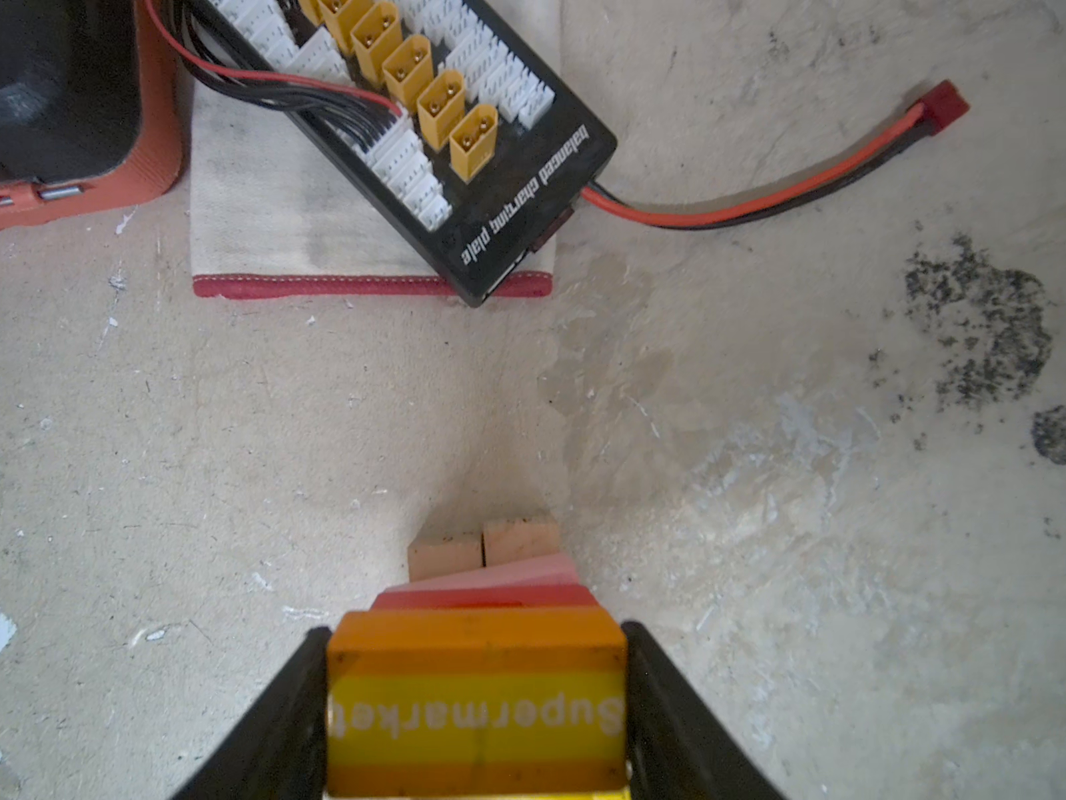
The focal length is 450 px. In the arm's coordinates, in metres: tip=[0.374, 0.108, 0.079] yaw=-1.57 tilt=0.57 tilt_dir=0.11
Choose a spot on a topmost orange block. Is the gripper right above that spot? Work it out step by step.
Topmost orange block: at (475, 721)
Where the gripper would land: (464, 655)
Offset right in the image ~ 0.003 m
Offset up in the image ~ -0.003 m
Image right, in the arm's axes = (cos(yaw), sin(yaw)) = (cos(-1.57), sin(-1.57)) = (0.001, -1.000)
Image up, in the arm's axes = (-sin(yaw), cos(yaw)) = (1.000, 0.001)
Move = offset right * image right + offset up * image up = 0.003 * (0.001, -1.000) + (-0.003) * (1.000, 0.001) = (-0.003, -0.003) m
Target = tip + move = (0.374, 0.108) + (-0.003, -0.003) = (0.371, 0.105) m
Distance to move = sqrt((-0.003)**2 + (-0.003)**2) = 0.004 m
Lined up (within 0.02 m)? 0.004 < 0.02, so yes
